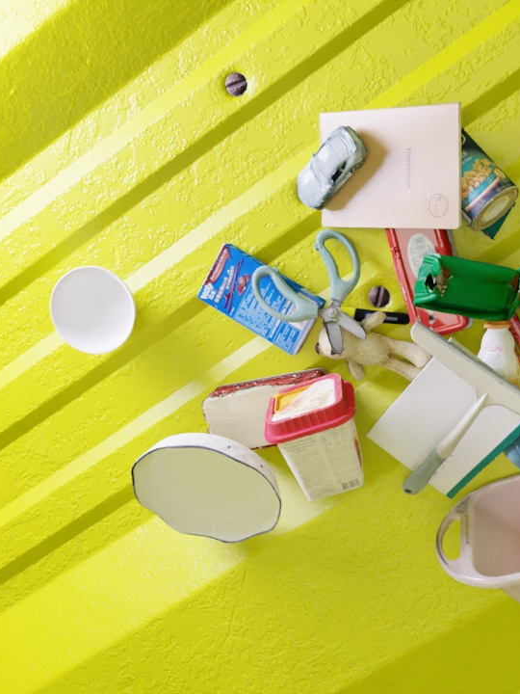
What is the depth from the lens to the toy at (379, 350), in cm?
116.3
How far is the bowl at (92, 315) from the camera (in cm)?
120.0
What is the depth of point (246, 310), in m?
1.169
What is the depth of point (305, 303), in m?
1.133
